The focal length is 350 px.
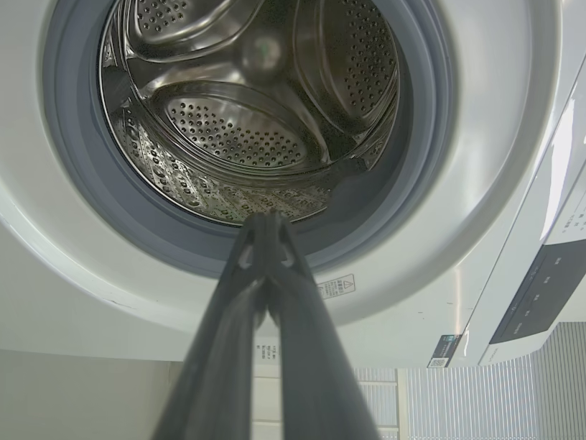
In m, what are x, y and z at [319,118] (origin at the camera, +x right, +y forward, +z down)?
(0.050, 0.668, -0.192)

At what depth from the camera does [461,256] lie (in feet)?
1.16

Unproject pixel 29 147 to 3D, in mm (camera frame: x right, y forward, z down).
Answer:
(-240, 301, -66)

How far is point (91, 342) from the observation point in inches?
17.03

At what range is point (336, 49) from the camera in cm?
59.8

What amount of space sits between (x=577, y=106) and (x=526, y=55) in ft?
0.19

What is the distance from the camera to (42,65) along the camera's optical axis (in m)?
0.26

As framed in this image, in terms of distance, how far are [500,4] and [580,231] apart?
23.6cm

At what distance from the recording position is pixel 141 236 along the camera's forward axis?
0.36m

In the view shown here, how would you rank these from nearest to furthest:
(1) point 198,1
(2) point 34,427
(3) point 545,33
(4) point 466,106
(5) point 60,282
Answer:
(3) point 545,33, (4) point 466,106, (5) point 60,282, (1) point 198,1, (2) point 34,427

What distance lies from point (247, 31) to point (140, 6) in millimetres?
184

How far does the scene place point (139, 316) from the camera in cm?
40.1

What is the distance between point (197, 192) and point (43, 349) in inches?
13.27

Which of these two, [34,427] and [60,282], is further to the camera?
[34,427]

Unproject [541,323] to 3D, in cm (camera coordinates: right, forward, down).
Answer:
(29.2, 43.2, 12.2)

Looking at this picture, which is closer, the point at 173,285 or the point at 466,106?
the point at 466,106

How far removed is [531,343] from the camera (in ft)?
1.48

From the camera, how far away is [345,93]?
0.64 meters

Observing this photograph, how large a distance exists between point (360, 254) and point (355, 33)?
408 mm

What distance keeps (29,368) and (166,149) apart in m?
0.53

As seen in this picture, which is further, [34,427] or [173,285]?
[34,427]

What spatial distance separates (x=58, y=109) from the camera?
0.28 m

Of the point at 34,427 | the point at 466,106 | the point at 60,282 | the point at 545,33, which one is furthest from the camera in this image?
the point at 34,427
